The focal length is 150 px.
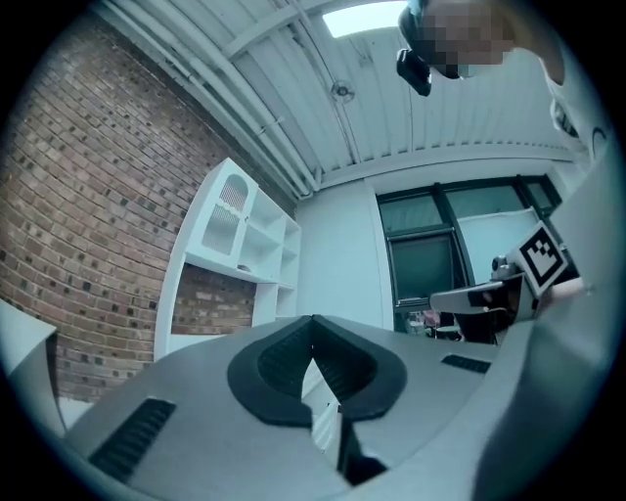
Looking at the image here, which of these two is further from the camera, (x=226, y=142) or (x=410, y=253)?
(x=410, y=253)

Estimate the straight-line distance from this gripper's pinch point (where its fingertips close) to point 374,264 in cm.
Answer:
149.1

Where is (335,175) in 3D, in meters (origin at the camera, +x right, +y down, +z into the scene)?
(0.326, -1.043, 2.002)

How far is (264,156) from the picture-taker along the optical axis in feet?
4.640

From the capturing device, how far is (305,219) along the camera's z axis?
2035 mm

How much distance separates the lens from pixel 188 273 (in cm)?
77.5

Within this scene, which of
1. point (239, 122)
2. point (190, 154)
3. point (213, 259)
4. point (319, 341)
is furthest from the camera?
point (239, 122)

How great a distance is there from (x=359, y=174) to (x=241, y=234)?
173.1cm

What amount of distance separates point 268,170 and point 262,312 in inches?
61.95

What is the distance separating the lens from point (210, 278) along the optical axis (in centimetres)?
91.9

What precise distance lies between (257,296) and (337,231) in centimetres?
114.7

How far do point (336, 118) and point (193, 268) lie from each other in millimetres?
1995

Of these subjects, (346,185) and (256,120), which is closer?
(256,120)

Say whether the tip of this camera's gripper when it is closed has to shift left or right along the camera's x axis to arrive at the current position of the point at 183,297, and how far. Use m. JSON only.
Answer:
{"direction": "left", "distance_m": 0.808}

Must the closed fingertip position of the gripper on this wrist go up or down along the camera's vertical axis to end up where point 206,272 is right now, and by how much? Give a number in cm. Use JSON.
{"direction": "down", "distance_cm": 12.2}

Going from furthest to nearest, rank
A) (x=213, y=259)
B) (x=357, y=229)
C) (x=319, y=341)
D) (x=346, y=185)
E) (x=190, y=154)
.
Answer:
(x=346, y=185) → (x=357, y=229) → (x=190, y=154) → (x=213, y=259) → (x=319, y=341)

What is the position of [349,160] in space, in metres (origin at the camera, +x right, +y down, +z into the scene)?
(0.531, -1.237, 1.898)

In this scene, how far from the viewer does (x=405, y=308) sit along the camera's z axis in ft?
4.600

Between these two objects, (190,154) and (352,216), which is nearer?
(190,154)

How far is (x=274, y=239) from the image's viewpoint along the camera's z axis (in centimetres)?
117.6

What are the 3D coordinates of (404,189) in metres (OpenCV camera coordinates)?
(1.382, -0.876, 1.928)

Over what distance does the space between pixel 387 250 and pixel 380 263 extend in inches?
11.51

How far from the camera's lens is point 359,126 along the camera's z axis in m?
1.413

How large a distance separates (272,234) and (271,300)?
0.589m

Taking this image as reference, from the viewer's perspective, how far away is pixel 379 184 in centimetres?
190.3

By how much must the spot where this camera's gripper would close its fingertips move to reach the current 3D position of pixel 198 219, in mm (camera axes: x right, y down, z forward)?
(-566, -189, 500)

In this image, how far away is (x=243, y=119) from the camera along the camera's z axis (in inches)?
39.97
